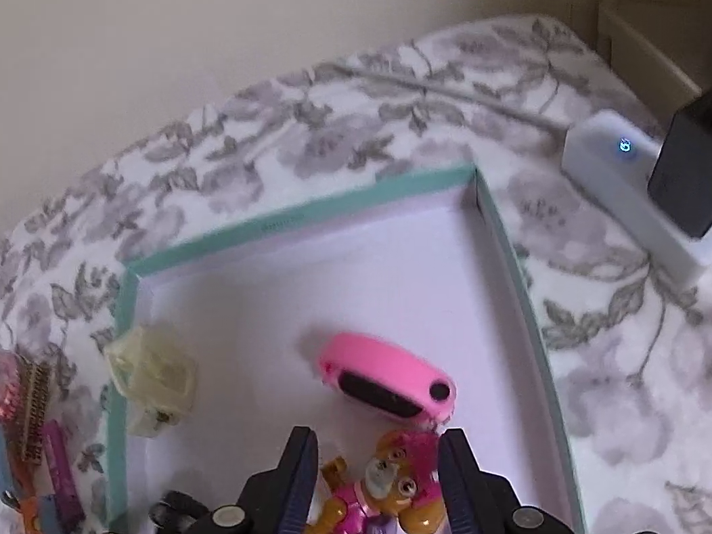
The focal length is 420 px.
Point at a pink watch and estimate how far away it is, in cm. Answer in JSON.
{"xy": [371, 370], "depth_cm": 15.7}
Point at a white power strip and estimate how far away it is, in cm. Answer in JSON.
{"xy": [608, 156], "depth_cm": 19.9}
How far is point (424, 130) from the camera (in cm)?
26.8
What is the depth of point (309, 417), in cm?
20.8
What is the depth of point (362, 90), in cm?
30.2
